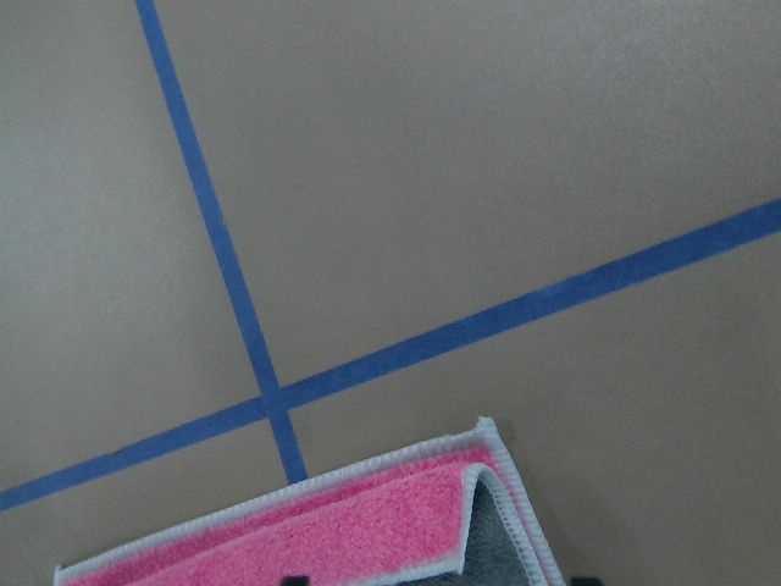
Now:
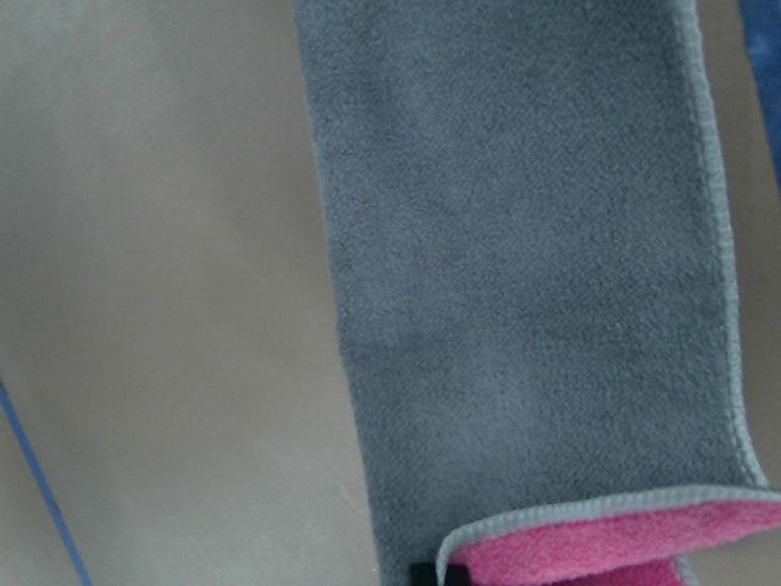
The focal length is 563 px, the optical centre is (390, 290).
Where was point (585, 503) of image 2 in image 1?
out of view
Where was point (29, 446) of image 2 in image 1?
out of view
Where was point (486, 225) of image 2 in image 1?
out of view
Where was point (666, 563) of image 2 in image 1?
out of view
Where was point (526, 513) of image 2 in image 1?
out of view
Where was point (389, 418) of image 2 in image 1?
out of view
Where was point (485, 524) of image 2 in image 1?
out of view
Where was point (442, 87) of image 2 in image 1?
out of view
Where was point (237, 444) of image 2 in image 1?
out of view
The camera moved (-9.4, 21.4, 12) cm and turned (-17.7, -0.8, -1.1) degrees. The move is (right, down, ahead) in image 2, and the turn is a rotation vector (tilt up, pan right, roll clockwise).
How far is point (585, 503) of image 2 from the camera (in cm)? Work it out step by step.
Match in image 1: out of view, so can't triangulate
Depth by eye ≈ 17.2 cm
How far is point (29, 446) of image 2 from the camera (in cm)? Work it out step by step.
Match in image 1: out of view, so can't triangulate
Depth by eye ≈ 33.6 cm
